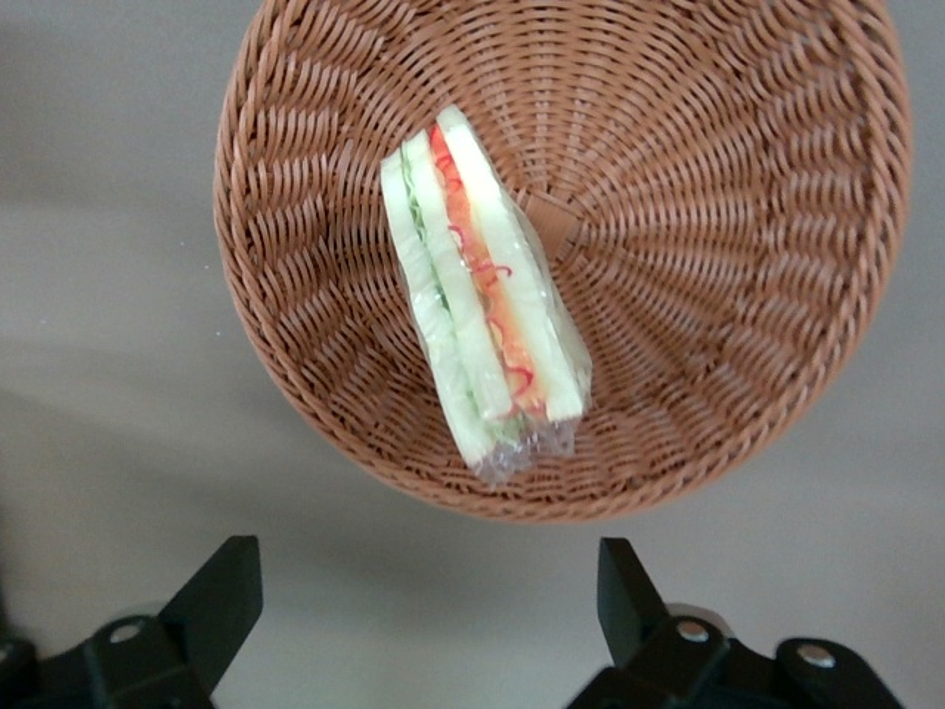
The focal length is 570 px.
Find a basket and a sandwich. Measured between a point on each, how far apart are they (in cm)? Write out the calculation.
Basket: pixel (709, 222), depth ≈ 27.7 cm
Sandwich: pixel (480, 310), depth ≈ 21.6 cm
Gap in the image plane ≈ 12.2 cm
Depth gap = 27.7 - 21.6 = 6.1 cm
Total distance = √(gap in the image plane² + depth gap²) = √(12.2² + 6.1²) = 13.6 cm
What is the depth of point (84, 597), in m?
0.410
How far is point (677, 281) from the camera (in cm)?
29.0
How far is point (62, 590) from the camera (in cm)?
40.9
